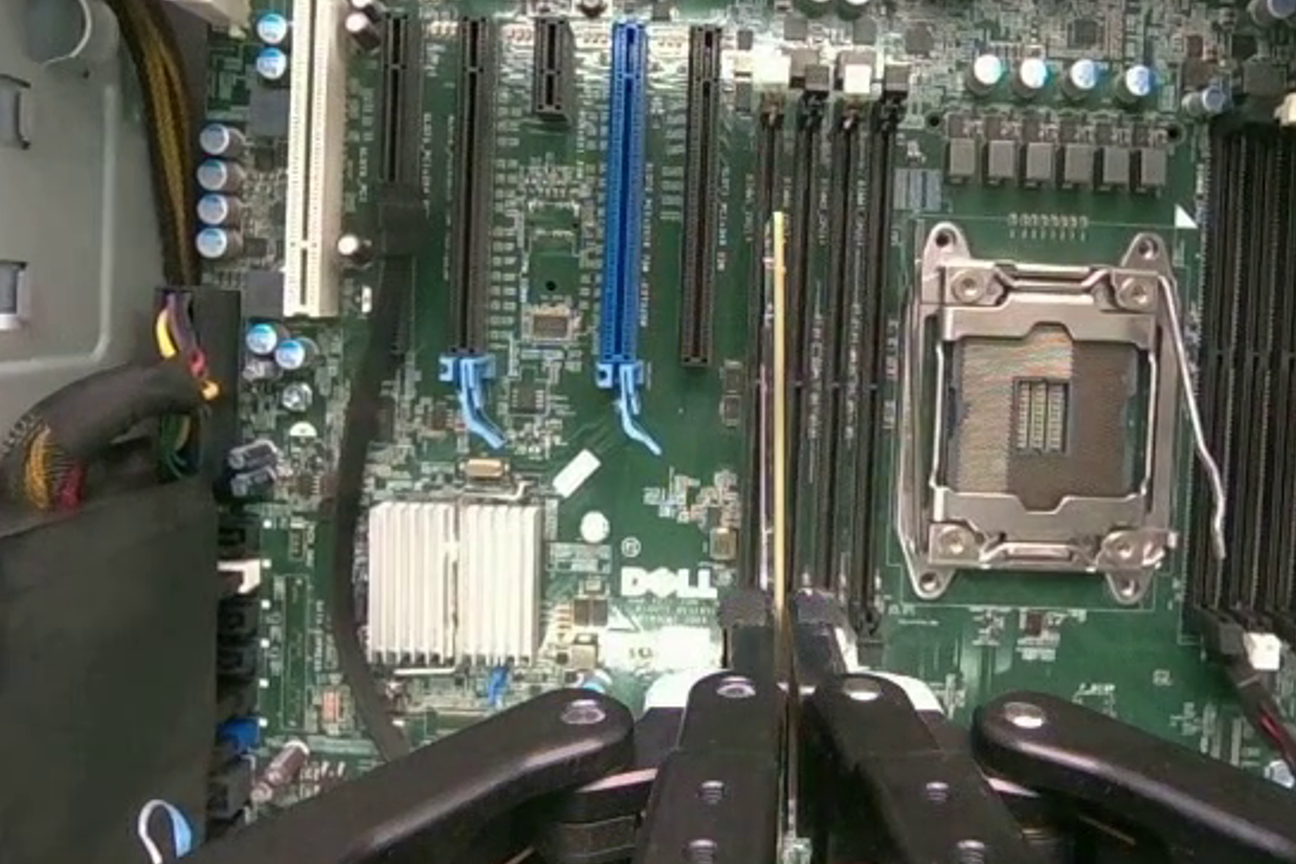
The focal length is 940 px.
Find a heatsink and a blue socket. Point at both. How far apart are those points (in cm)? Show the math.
Heatsink: at (451, 581), depth ≈ 25.2 cm
Blue socket: at (625, 191), depth ≈ 25.0 cm
Gap across the image ≈ 11.5 cm
Depth gap = 25.2 − 25.0 = 0.2 cm
Distance = √(gap across the image² + depth gap²) = √(11.5² + 0.2²) = 11.5 cm
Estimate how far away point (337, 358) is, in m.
0.26
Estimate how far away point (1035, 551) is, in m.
0.26
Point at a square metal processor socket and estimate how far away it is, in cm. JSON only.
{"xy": [1039, 408], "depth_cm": 25.6}
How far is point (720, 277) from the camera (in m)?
0.26
